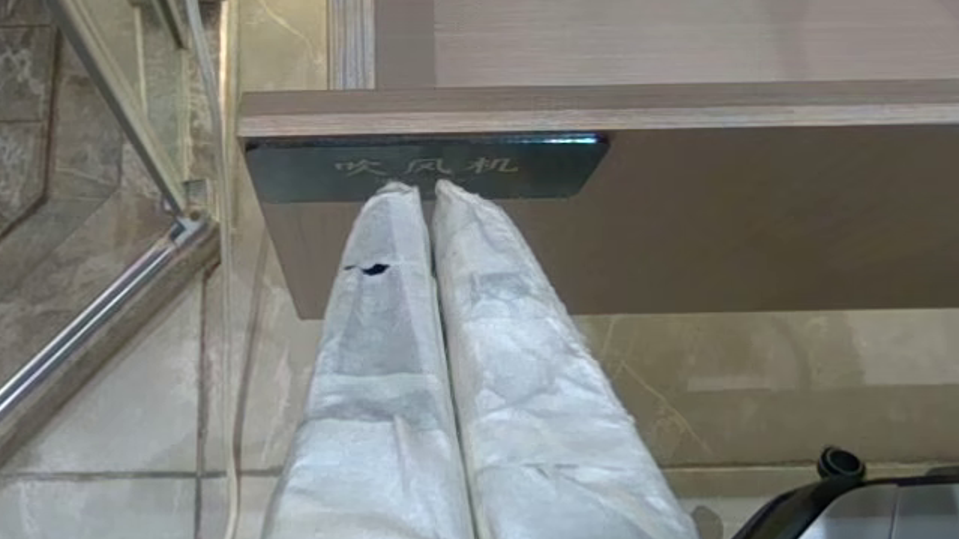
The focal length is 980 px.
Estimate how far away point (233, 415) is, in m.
0.646
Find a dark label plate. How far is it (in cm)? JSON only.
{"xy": [509, 167], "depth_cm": 28.5}
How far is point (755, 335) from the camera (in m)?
0.660
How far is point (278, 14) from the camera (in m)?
0.722
